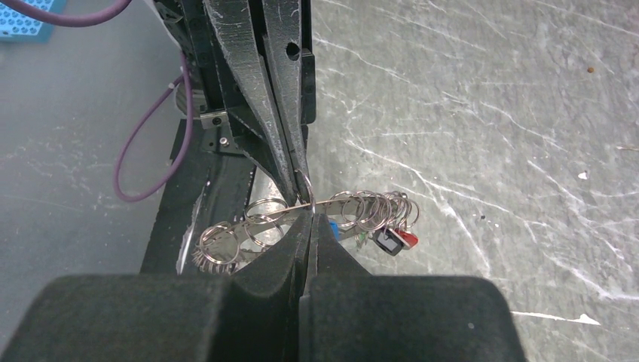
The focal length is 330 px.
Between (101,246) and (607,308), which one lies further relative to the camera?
(101,246)

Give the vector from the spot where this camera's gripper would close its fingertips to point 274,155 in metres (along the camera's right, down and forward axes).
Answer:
(-0.021, -0.031, 0.021)

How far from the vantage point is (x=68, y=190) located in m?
0.462

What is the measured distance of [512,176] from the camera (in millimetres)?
430

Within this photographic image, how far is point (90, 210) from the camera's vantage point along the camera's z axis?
0.450m

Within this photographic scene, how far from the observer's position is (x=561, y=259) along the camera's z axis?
0.393 metres

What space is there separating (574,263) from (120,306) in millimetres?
489

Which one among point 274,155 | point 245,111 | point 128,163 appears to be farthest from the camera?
point 128,163

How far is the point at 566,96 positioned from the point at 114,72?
69.2 cm

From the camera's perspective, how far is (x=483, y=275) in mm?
392

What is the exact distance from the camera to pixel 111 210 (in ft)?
1.468

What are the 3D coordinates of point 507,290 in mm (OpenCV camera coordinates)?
(216, 132, 385)

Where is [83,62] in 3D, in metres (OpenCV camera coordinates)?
(-0.403, -0.194, 0.538)

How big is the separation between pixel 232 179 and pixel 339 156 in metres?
0.151

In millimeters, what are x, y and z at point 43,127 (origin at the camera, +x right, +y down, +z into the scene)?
(-438, -81, 502)

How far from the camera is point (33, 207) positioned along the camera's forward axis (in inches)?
18.01

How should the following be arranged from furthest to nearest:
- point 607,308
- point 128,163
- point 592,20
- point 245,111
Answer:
point 592,20 → point 128,163 → point 607,308 → point 245,111

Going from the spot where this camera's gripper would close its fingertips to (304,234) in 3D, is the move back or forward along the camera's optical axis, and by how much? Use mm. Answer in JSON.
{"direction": "back", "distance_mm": 36}

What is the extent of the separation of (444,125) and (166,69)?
439 millimetres

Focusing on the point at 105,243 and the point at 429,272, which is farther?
the point at 105,243

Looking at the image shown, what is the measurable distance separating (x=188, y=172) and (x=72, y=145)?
0.194 m

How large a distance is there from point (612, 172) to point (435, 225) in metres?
0.246

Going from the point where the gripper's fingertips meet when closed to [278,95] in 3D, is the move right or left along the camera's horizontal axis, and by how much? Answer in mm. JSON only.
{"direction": "left", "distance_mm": 19}

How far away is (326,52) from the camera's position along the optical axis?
0.516 meters

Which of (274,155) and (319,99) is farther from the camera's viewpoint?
(319,99)

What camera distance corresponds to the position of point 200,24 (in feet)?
0.581

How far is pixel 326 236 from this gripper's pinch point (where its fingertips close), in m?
0.040
